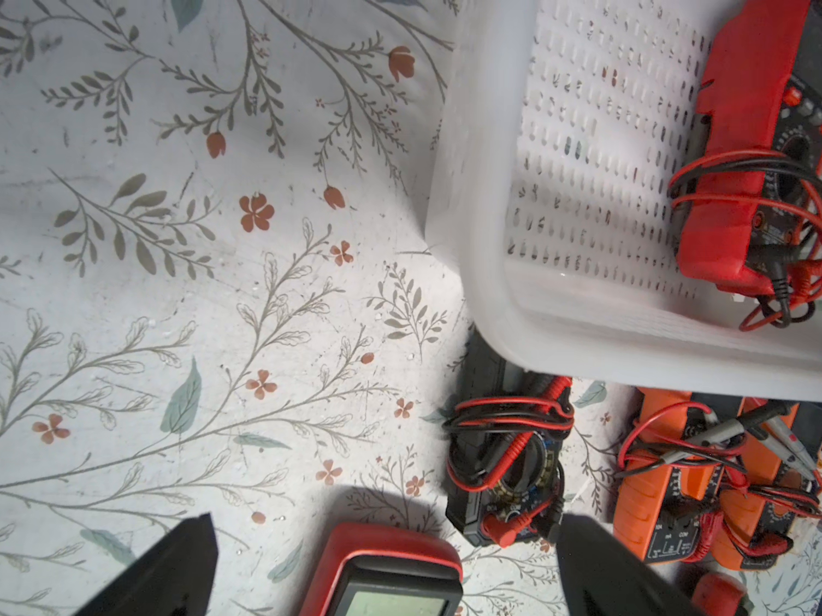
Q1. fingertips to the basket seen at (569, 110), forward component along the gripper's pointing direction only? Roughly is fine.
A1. Looks like 8 in.

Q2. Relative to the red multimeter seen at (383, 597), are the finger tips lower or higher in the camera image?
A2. The finger tips are higher in the camera image.

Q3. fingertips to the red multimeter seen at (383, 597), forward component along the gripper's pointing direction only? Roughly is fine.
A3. Looks like 2 in.

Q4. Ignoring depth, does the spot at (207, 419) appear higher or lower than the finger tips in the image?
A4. The spot at (207, 419) is higher in the image.

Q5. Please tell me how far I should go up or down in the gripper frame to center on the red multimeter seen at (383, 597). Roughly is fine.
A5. Move 5 in down.

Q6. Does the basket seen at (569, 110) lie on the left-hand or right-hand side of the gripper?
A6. Right for the basket seen at (569, 110).

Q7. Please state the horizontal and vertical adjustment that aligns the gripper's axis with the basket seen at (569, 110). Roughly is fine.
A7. Move the gripper 5 in right and 4 in up.

